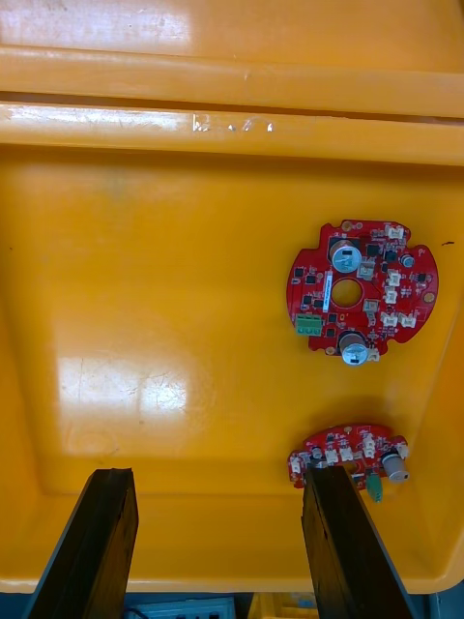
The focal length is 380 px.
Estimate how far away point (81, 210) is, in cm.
22.1
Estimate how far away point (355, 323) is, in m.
0.246
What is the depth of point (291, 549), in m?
0.284
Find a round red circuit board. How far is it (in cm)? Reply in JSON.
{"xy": [396, 288], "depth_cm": 23.2}
